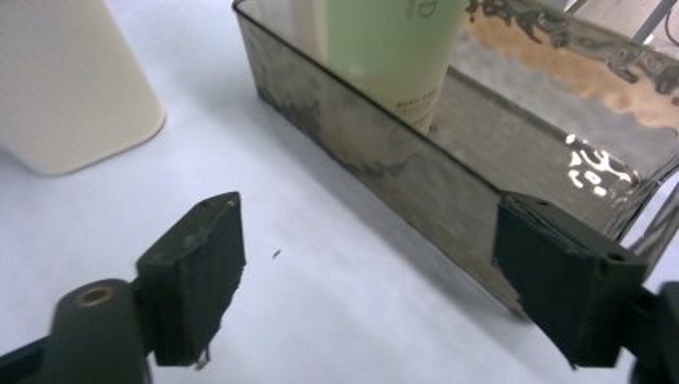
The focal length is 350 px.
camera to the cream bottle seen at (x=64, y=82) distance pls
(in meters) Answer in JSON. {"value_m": 0.203}
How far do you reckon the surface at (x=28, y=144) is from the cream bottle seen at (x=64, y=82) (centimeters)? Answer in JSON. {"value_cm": 5.3}
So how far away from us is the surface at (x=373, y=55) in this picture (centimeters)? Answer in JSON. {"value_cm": 16.6}
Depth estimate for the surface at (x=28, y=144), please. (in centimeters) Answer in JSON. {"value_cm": 22.0}
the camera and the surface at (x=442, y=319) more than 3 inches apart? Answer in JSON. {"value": true}
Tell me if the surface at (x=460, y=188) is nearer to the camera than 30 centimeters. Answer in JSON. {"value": true}
